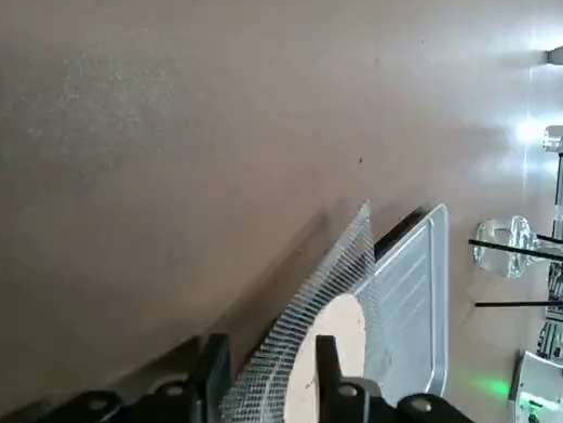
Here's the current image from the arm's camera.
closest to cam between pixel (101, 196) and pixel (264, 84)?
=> pixel (101, 196)
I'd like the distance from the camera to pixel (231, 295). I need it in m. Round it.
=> 0.17
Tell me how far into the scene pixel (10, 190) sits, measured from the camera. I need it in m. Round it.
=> 0.10
